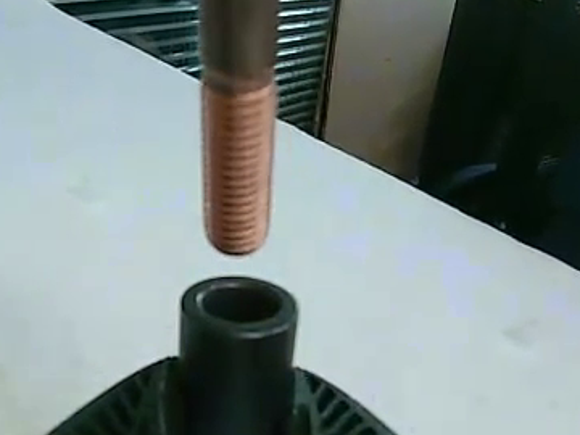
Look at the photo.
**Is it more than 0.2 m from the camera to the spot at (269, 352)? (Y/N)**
N

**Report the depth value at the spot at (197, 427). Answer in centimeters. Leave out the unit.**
11.9

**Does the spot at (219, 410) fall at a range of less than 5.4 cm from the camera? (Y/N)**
N

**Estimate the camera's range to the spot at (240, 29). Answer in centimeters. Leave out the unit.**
8.2

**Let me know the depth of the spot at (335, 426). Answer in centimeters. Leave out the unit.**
10.8

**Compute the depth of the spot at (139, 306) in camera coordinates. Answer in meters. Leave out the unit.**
0.324

